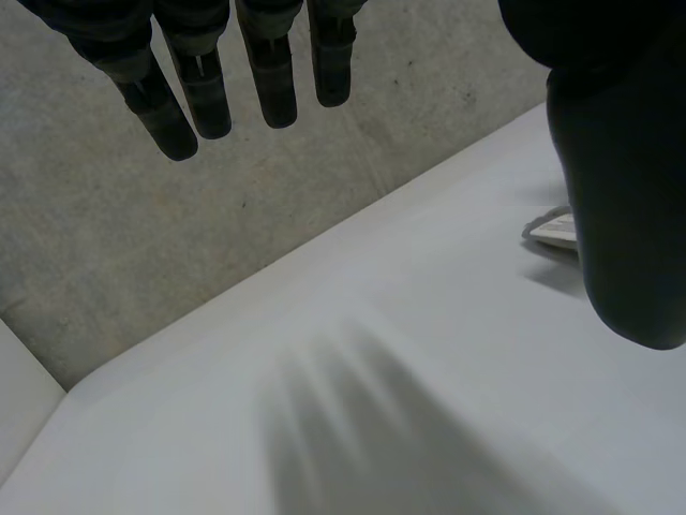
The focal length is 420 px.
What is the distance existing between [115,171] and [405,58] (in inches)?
17.40

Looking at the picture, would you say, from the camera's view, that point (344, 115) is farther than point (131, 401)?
Yes

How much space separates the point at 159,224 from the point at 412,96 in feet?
1.35

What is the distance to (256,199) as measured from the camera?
597 mm

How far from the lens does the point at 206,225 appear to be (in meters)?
0.58

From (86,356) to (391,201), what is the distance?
0.48 m

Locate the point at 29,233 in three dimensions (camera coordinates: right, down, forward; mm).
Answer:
(-408, -36, 540)

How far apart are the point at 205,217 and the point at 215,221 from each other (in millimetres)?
15

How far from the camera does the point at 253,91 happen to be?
58.3 cm

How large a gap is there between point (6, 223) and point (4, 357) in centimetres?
17.0

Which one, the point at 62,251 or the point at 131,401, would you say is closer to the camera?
the point at 131,401

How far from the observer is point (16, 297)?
1.786ft

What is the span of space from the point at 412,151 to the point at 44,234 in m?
0.52

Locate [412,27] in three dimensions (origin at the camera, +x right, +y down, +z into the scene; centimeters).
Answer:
(10.2, -34.9, 62.4)

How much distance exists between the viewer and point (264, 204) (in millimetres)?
600

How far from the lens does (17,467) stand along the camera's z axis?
42.3 centimetres

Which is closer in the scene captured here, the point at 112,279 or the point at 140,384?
the point at 140,384

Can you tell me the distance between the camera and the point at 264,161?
59.5 centimetres

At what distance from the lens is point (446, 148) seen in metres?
0.65

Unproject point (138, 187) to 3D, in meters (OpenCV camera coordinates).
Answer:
(-0.276, -0.099, 0.563)

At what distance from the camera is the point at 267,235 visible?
60.5 cm
